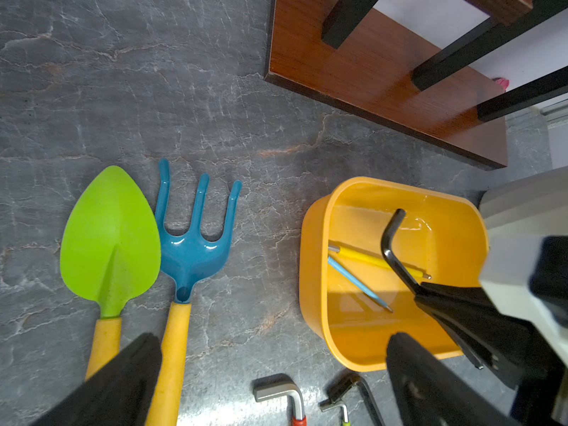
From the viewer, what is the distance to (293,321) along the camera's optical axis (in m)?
0.258

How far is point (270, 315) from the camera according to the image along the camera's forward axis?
248mm

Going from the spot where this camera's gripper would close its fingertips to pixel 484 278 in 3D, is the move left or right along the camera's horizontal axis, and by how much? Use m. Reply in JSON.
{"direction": "right", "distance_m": 0.091}

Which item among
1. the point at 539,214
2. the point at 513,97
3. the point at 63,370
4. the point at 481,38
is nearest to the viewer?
the point at 63,370

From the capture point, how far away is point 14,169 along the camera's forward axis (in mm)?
170

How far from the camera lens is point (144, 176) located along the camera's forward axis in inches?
8.21

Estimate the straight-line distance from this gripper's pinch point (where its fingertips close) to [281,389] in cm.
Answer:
18.0

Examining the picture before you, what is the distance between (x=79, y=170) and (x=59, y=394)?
0.161 meters

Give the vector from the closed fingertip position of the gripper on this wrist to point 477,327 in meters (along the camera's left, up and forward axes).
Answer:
(-0.129, -0.019, 0.066)

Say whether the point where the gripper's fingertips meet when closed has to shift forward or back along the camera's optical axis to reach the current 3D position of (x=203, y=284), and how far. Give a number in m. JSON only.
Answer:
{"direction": "forward", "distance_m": 0.127}

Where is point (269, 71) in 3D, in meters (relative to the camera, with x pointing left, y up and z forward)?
(0.016, 0.144, 0.259)

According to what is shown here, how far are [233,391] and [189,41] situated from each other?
0.327 meters

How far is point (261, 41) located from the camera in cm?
27.4

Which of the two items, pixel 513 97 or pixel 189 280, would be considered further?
pixel 513 97

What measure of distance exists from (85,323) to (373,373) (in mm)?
305

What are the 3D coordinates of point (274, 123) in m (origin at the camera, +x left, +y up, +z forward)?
(0.012, 0.096, 0.271)

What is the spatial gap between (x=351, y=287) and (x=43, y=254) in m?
0.295

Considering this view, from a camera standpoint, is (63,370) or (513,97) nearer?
(63,370)

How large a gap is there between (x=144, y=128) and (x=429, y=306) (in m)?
0.279

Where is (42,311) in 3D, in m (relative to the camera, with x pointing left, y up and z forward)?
(0.183, -0.070, 0.170)

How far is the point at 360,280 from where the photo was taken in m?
0.296

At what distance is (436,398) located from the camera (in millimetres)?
71

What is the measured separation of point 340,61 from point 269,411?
1.238ft

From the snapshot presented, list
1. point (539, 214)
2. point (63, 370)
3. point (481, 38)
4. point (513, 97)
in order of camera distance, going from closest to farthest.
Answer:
point (63, 370) < point (481, 38) < point (539, 214) < point (513, 97)

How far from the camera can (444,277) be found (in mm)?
334

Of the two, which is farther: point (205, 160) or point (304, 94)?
point (304, 94)

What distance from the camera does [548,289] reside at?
0.290ft
